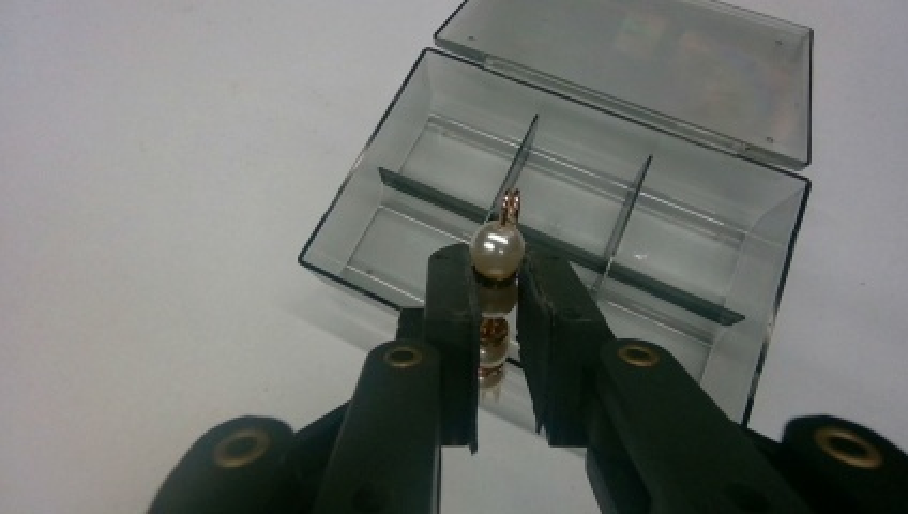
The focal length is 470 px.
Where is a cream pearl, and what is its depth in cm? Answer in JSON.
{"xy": [495, 245], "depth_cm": 10.0}
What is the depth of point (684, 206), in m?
0.237
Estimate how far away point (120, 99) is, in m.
0.283
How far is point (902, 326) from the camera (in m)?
0.215
